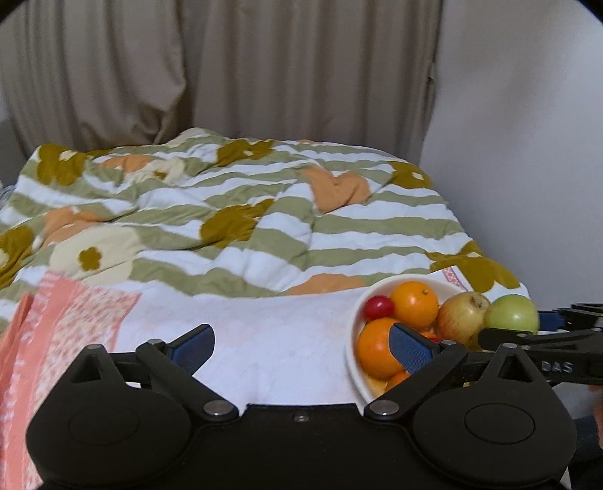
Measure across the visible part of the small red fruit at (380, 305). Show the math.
Real size ~ 3.4 cm
Opposite edges: (362, 310), (393, 303)
Size in the image = sqrt((393 - 362)**2 + (310 - 303)**2) = 32 px
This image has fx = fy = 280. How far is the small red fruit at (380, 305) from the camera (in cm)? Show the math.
Depth = focal length * real size / size in the image = 280 * 3.4 / 32 = 29.8 cm
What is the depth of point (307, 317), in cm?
32.0
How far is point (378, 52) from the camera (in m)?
0.980
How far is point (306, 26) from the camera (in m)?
0.862
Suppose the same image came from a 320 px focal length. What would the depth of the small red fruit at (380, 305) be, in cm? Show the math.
Depth = focal length * real size / size in the image = 320 * 3.4 / 32 = 34.0 cm
